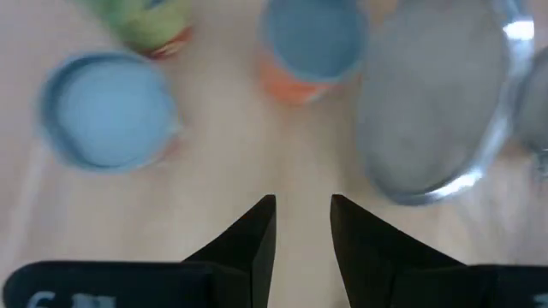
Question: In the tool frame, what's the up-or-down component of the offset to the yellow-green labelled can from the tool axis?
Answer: Up by 74 mm

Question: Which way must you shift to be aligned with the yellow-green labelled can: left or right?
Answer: Left

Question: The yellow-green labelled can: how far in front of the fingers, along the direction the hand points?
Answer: About 80 mm

